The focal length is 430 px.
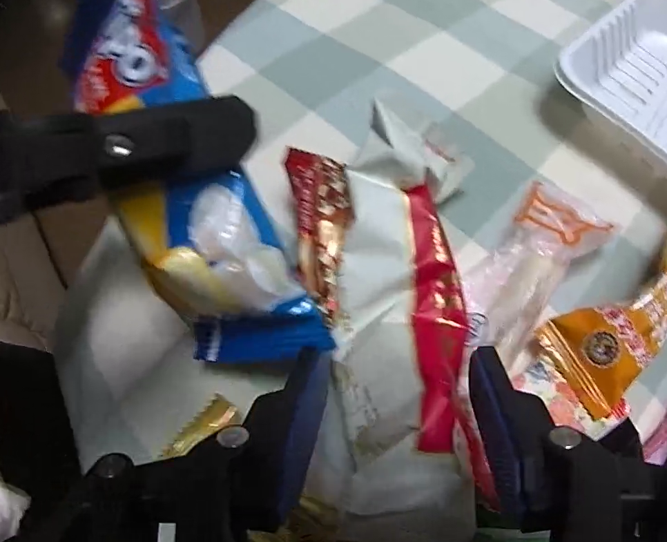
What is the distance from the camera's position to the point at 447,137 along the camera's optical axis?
192 millimetres

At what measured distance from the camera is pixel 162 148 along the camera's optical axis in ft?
0.291

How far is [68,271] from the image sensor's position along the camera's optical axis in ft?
2.616

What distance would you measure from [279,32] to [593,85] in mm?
197

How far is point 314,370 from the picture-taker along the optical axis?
10.3cm

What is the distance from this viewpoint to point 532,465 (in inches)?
2.52

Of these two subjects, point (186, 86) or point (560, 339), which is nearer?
point (186, 86)

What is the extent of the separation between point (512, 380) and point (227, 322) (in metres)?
0.099

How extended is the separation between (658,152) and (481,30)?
5.46 inches

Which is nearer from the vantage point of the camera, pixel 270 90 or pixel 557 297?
pixel 557 297

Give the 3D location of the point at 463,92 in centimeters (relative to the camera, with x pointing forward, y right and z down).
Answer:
(20.3, 6.7, -9.6)

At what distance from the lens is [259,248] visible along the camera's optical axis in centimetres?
11.4

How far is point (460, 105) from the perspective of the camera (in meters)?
0.200

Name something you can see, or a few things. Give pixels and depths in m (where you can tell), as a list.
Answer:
- orange packet [636,324]: 0.120 m
- clear wrapped stick [533,269]

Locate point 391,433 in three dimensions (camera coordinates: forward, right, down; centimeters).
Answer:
(10.7, 1.4, 4.4)

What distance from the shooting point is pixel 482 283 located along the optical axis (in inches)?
6.19

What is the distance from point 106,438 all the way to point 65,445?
0.025m
